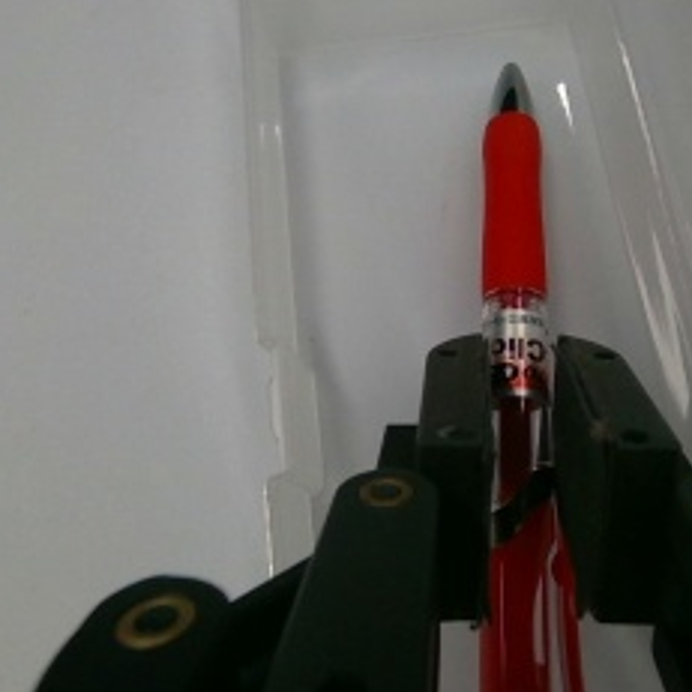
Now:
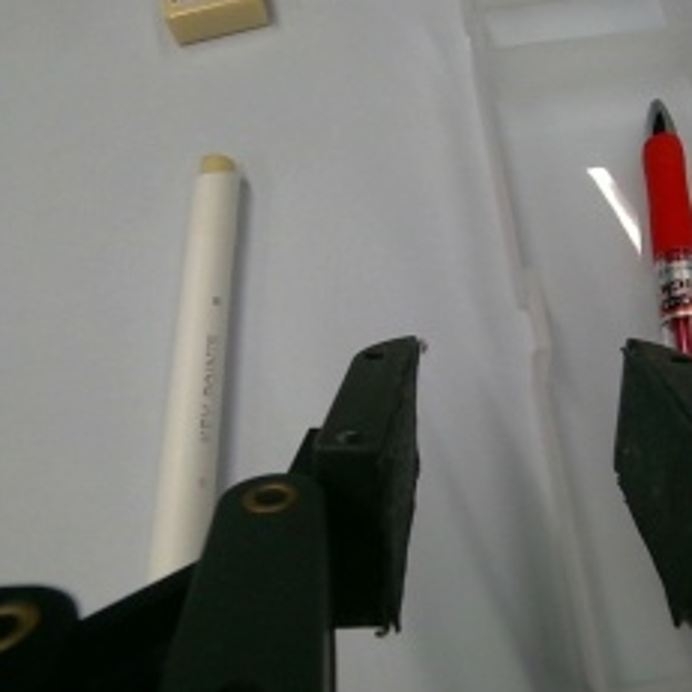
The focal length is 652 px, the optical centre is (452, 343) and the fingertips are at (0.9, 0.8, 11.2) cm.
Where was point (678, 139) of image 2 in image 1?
[534, 121]
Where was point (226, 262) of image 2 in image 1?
out of view
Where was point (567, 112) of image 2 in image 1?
[392, 70]
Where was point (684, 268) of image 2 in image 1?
[520, 320]
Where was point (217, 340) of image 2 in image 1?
out of view
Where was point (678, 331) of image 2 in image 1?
[503, 415]
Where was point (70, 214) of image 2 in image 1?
out of view
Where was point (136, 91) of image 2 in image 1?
out of view
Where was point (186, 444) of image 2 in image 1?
out of view
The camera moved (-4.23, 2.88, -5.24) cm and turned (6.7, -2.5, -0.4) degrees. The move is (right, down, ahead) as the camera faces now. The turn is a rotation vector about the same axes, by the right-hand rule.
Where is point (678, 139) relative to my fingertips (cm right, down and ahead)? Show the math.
Match in image 1: (534, 121)
Lens distortion: small
Corrected for the turn = (534, 121) rotated by (-6.7, 2.5, 0.4) degrees = (561, 203)
Parallax in x = 561 − 678 = -117 px
Pixels from centre = 561 − 452 = 109 px
Depth = (focal length × move right − pixels from centre × move ahead) ÷ parallax = (652 × (-4.23) − 109 × (-5.24)) ÷ (-117) = (-2757.96 − (-571.16)) ÷ (-117) = -2186.8 ÷ (-117) = 18.7 cm
Right of the camera = (x − centre x) × depth ÷ focal length = (678 − 452) × 18.7 ÷ 652 = 6.5 cm
Down from the camera = (y − centre y) × depth ÷ focal length = (139 − 343) × 18.7 ÷ 652 = -5.9 cm
From the fingertips = (right, down, depth) − fingertips = (6.5, -5.9, 18.7) − (0.9, 0.8, 11.2) = (5.6, -6.7, 7.5) cm
Would the fingertips close on that exact spot? no
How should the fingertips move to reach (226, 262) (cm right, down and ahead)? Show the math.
Match in image 1: out of view, so can't triangulate
Depth ≈ 17.7 cm
Right of the camera = (x − centre x) × depth ÷ focal length = (226 − 452) × 17.7 ÷ 652 = -6.1 cm
Down from the camera = (y − centre y) × depth ÷ focal length = (262 − 343) × 17.7 ÷ 652 = -2.2 cm
From the fingertips = (right, down, depth) − fingertips = (-6.1, -2.2, 17.7) − (0.9, 0.8, 11.2) = (-7.0, -3.0, 6.5) cm
Would the fingertips close on that exact spot? no
